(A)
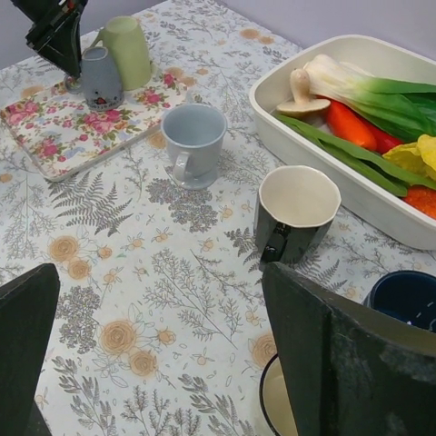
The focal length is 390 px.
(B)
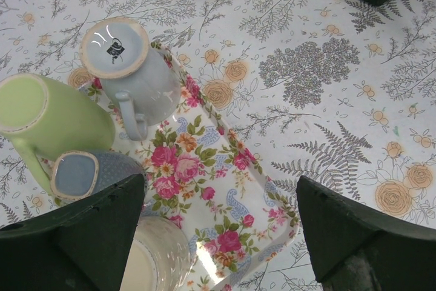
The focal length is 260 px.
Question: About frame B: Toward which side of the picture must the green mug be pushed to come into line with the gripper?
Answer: right

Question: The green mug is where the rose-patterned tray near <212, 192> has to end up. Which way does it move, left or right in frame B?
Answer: left

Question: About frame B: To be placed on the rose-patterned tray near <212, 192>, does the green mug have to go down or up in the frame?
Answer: down

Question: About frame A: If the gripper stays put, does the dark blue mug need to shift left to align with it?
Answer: yes

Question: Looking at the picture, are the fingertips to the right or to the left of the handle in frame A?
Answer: left

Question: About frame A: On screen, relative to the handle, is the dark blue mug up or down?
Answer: down

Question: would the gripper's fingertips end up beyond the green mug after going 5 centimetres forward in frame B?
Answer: no

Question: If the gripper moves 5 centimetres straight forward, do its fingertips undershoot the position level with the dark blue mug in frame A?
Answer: yes

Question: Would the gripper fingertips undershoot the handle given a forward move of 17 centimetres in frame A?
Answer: yes

